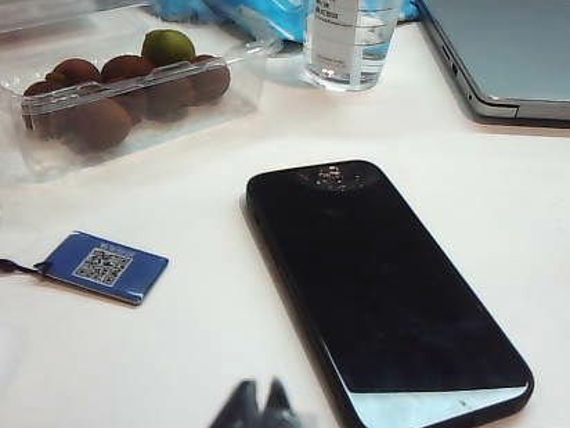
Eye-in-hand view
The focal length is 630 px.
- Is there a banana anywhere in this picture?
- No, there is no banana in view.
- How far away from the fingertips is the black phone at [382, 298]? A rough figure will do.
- About 8 in
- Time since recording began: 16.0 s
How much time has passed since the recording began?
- 16.0 s
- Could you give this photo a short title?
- Tabletop with phone and fruit
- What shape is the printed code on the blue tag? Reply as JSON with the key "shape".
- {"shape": "square"}
